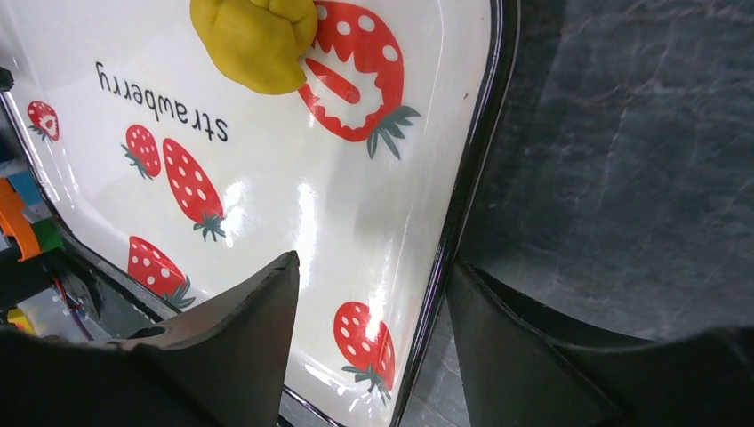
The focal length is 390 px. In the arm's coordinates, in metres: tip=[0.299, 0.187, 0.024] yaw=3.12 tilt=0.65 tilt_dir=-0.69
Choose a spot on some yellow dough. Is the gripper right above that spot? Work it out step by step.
Yellow dough: pixel (255, 33)
Spot straight below the gripper: (391, 240)
Error right in the picture ≈ -0.038 m
Error up in the picture ≈ 0.079 m
Picture right, in the arm's axes = (cos(yaw), sin(yaw)) = (cos(3.12), sin(3.12)) = (-1.000, 0.022)
Picture up, in the arm's axes = (-sin(yaw), cos(yaw)) = (-0.022, -1.000)
Move = error right × picture right + error up × picture up = -0.038 × (-1.000, 0.022) + 0.079 × (-0.022, -1.000) = (0.036, -0.080) m
New position = tip + move = (0.299, 0.187) + (0.036, -0.080) = (0.335, 0.107) m
Length of the move = √(0.036² + (-0.080)²) = 0.088 m
Lined up (within 0.02 m)? 0.088 ≥ 0.02, so no
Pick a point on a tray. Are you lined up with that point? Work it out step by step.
Tray: pixel (203, 175)
Spot straight below the gripper: (391, 240)
Error right in the picture ≈ -0.117 m
Error up in the picture ≈ 0.005 m
Picture right, in the arm's axes = (cos(yaw), sin(yaw)) = (cos(3.12), sin(3.12)) = (-1.000, 0.022)
Picture up, in the arm's axes = (-sin(yaw), cos(yaw)) = (-0.022, -1.000)
Move = error right × picture right + error up × picture up = -0.117 × (-1.000, 0.022) + 0.005 × (-0.022, -1.000) = (0.117, -0.008) m
New position = tip + move = (0.299, 0.187) + (0.117, -0.008) = (0.416, 0.179) m
Length of the move = √(0.117² + (-0.008)²) = 0.117 m
Lined up (within 0.02 m)? 0.117 ≥ 0.02, so no
